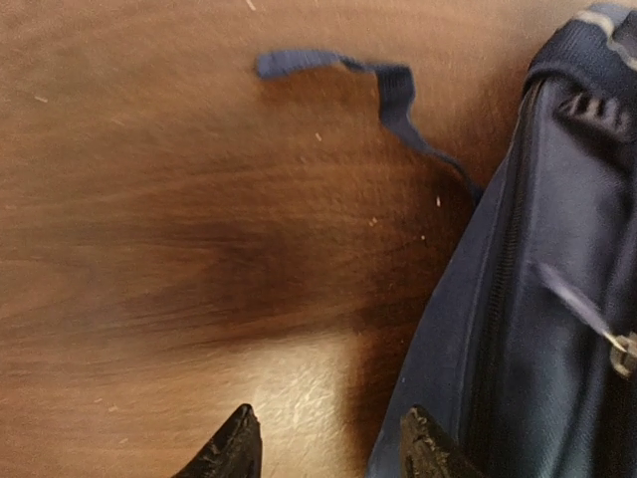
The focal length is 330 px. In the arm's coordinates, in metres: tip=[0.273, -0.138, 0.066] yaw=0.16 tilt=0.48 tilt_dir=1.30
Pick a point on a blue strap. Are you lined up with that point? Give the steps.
Blue strap: pixel (396, 90)
Spot straight below the gripper: (302, 359)
Gap right in the image ≈ 0.049 m
Gap up in the image ≈ 0.139 m
Image right, in the arm's axes = (cos(yaw), sin(yaw)) = (cos(0.16), sin(0.16)) = (0.987, 0.159)
Image up, in the arm's axes = (-sin(yaw), cos(yaw)) = (-0.159, 0.987)
Move = gap right × image right + gap up × image up = 0.049 × (0.987, 0.159) + 0.139 × (-0.159, 0.987) = (0.026, 0.145) m
Target = tip + move = (0.273, -0.138) + (0.026, 0.145) = (0.299, 0.007) m
Length of the move = √(0.026² + 0.145²) = 0.147 m
Lined up (within 0.02 m)? 0.147 ≥ 0.02, so no
